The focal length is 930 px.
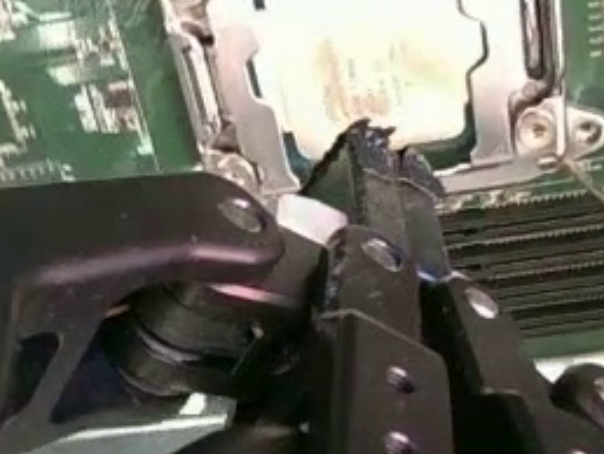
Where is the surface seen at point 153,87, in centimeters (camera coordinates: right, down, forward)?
(-3.4, -3.2, 21.4)

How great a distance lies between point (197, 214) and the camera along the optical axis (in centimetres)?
10.8

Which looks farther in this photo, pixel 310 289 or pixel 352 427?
pixel 310 289

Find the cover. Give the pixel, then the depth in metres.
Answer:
(216, 71), 0.205 metres

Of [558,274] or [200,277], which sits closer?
[200,277]

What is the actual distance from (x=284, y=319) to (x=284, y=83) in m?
0.100

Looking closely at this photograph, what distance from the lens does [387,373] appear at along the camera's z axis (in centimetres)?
9.2

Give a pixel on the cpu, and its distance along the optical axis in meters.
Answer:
[359,45], 0.198 meters

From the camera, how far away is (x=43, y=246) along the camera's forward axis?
89 mm

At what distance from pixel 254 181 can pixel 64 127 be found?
47 mm

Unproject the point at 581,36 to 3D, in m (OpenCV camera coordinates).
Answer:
(0.061, -0.041, 0.202)

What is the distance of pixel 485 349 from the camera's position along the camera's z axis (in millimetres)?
114

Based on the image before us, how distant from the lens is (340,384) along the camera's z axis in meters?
0.087

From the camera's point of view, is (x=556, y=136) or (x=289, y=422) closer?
(x=289, y=422)

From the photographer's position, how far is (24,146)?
8.80 inches

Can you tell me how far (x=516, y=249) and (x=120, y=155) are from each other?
9.8 cm

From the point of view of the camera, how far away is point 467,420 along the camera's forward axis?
0.346ft

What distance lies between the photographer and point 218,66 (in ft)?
0.668

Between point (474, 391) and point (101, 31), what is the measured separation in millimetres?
137
